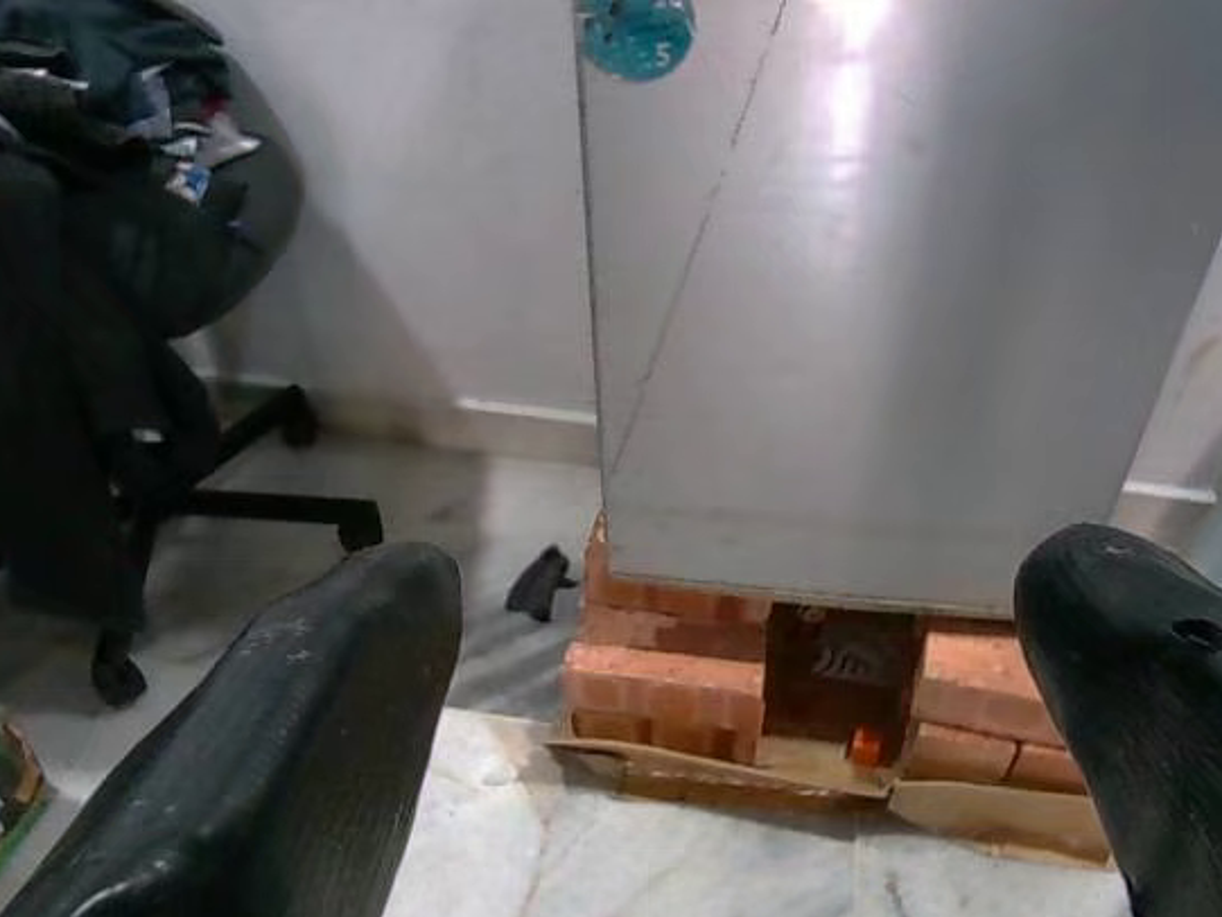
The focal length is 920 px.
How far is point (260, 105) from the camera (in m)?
1.155
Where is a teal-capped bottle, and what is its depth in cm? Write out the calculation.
Pixel: (635, 39)
Edges: (581, 40), (692, 40)
Apparent span = 692 - 581 = 111 px
True span ~ 7.3 cm
Distance = focal length * true span / apparent span = 920 * 7.3 / 111 = 60.5 cm
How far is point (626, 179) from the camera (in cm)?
65.4
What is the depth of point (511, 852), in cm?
93.1
